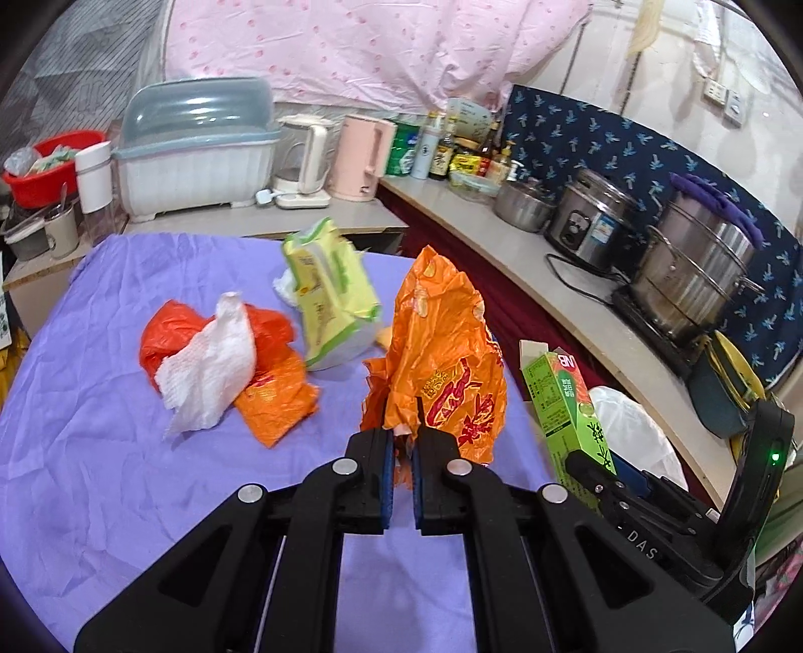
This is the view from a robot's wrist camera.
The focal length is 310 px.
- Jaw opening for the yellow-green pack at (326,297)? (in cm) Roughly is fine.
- About 9 centimetres
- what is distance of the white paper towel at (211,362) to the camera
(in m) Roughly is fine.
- About 0.22 metres
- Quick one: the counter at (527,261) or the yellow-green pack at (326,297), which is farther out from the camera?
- The counter
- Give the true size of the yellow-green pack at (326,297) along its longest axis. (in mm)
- About 164 millimetres
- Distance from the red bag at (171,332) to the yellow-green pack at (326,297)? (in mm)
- About 157 millimetres
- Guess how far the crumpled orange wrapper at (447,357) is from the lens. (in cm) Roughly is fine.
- About 13 centimetres
